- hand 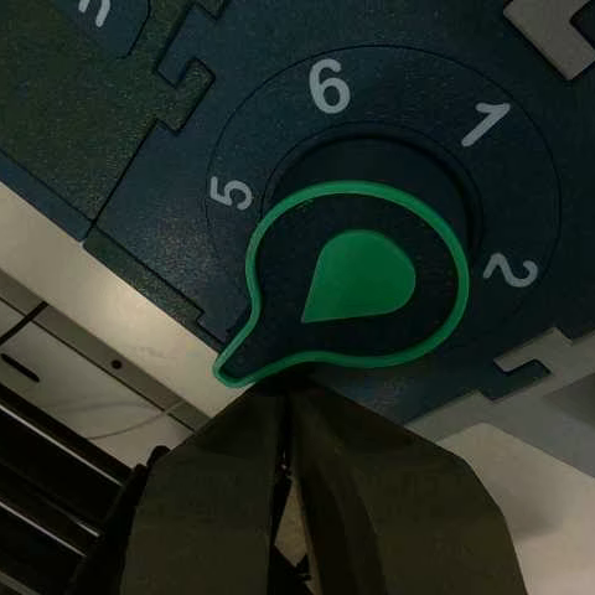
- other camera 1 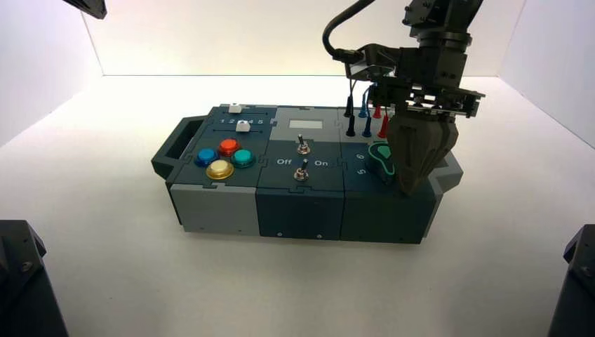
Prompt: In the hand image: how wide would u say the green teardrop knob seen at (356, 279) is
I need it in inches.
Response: ~1.6in

